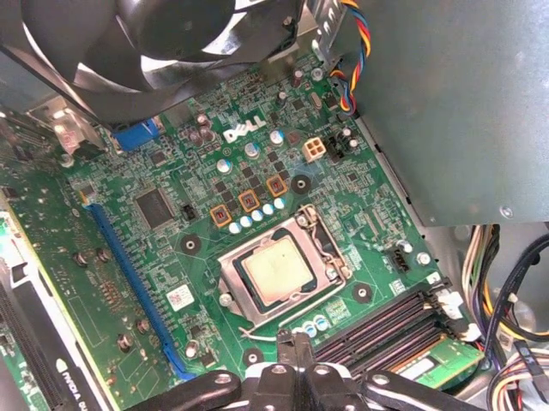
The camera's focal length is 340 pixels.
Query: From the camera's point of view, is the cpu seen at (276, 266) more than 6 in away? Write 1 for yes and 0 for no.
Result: 1
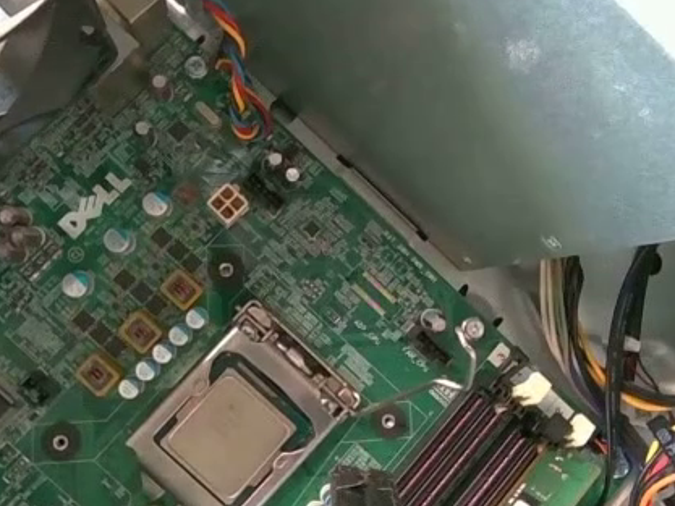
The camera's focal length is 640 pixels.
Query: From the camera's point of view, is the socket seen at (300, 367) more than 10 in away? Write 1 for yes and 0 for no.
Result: 0
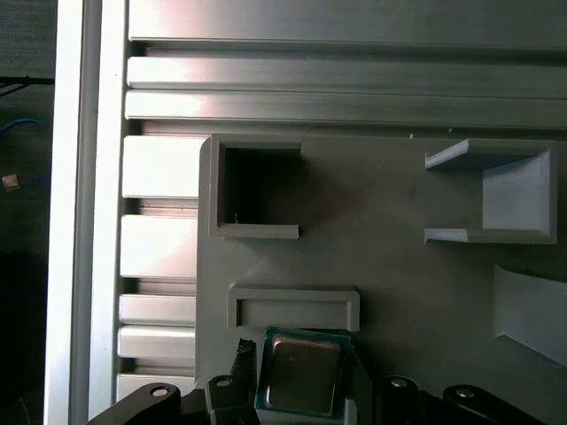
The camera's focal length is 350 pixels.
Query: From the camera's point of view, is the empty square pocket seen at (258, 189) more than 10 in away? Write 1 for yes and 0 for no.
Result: 0
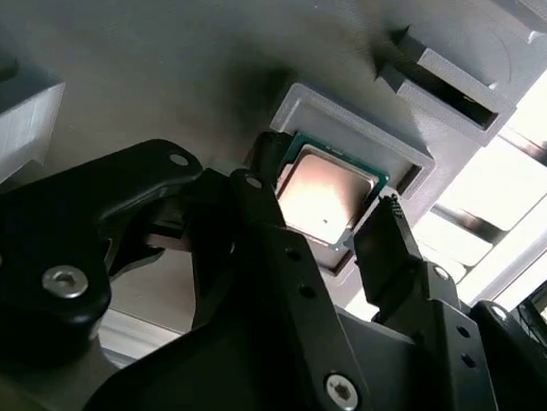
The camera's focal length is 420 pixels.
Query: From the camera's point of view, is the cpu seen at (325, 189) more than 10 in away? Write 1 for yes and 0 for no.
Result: 0
